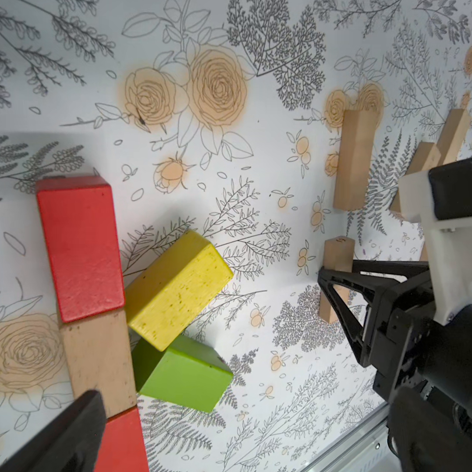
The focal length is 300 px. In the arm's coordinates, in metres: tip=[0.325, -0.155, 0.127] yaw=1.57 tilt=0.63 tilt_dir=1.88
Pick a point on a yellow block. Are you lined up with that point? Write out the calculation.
Yellow block: pixel (167, 296)
Where the gripper would land if it went straight down: (158, 300)
Gap right in the image ~ 0.005 m
Gap up in the image ~ 0.001 m
Image right, in the arm's axes = (cos(yaw), sin(yaw)) = (cos(1.57), sin(1.57)) = (0.001, 1.000)
Image up, in the arm's axes = (-sin(yaw), cos(yaw)) = (-1.000, 0.001)
Move = gap right * image right + gap up * image up = 0.005 * (0.001, 1.000) + 0.001 * (-1.000, 0.001) = (-0.001, 0.005) m
New position = tip + move = (0.325, -0.155) + (-0.001, 0.005) = (0.324, -0.150) m
Length of the move = sqrt((-0.001)**2 + 0.005**2) = 0.005 m
Lined up (within 0.02 m)? 0.005 < 0.02, so yes
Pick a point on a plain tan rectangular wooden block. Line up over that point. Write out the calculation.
Plain tan rectangular wooden block: pixel (360, 126)
Where the gripper would land if it went straight down: (158, 300)
Gap right in the image ~ 0.171 m
Gap up in the image ~ 0.085 m
Image right, in the arm's axes = (cos(yaw), sin(yaw)) = (cos(1.57), sin(1.57)) = (0.001, 1.000)
Image up, in the arm's axes = (-sin(yaw), cos(yaw)) = (-1.000, 0.001)
Move = gap right * image right + gap up * image up = 0.171 * (0.001, 1.000) + 0.085 * (-1.000, 0.001) = (-0.085, 0.171) m
New position = tip + move = (0.325, -0.155) + (-0.085, 0.171) = (0.240, 0.016) m
Length of the move = sqrt((-0.085)**2 + 0.171**2) = 0.191 m
Lined up to begin with (within 0.02 m)? 0.191 >= 0.02, so no
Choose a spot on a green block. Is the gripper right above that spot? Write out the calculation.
Green block: pixel (184, 374)
Where the gripper would land if it went straight down: (158, 300)
Gap right in the image ~ 0.012 m
Gap up in the image ~ -0.052 m
Image right, in the arm's axes = (cos(yaw), sin(yaw)) = (cos(1.57), sin(1.57)) = (0.001, 1.000)
Image up, in the arm's axes = (-sin(yaw), cos(yaw)) = (-1.000, 0.001)
Move = gap right * image right + gap up * image up = 0.012 * (0.001, 1.000) + (-0.052) * (-1.000, 0.001) = (0.052, 0.012) m
New position = tip + move = (0.325, -0.155) + (0.052, 0.012) = (0.377, -0.143) m
Length of the move = sqrt(0.052**2 + 0.012**2) = 0.053 m
Lined up (within 0.02 m)? 0.053 >= 0.02, so no
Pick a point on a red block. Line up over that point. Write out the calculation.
Red block: pixel (73, 199)
Where the gripper would land if it went straight down: (158, 300)
Gap right in the image ~ -0.032 m
Gap up in the image ~ 0.054 m
Image right, in the arm's axes = (cos(yaw), sin(yaw)) = (cos(1.57), sin(1.57)) = (0.001, 1.000)
Image up, in the arm's axes = (-sin(yaw), cos(yaw)) = (-1.000, 0.001)
Move = gap right * image right + gap up * image up = -0.032 * (0.001, 1.000) + 0.054 * (-1.000, 0.001) = (-0.054, -0.032) m
New position = tip + move = (0.325, -0.155) + (-0.054, -0.032) = (0.271, -0.187) m
Length of the move = sqrt((-0.054)**2 + (-0.032)**2) = 0.063 m
Lined up to begin with (within 0.02 m)? 0.063 >= 0.02, so no
